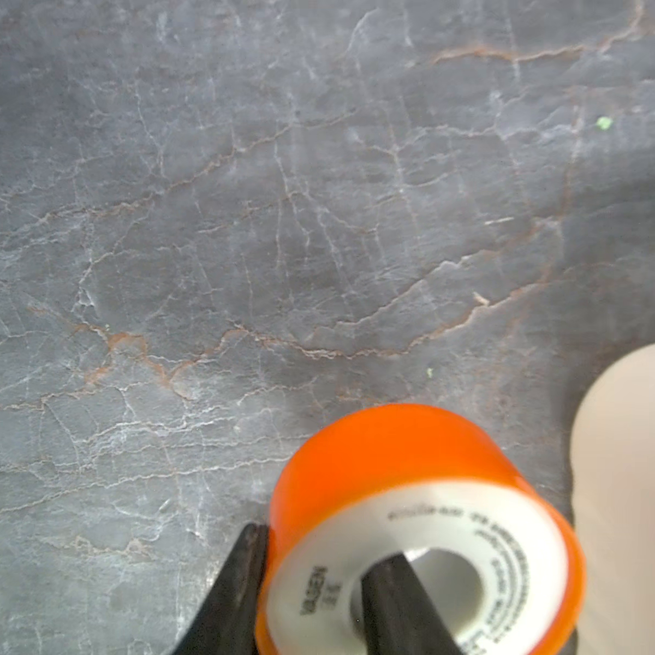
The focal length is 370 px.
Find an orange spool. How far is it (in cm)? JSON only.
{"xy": [417, 498], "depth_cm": 6.9}
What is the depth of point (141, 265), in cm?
15.0
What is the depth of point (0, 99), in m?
0.148
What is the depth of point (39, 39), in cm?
14.6
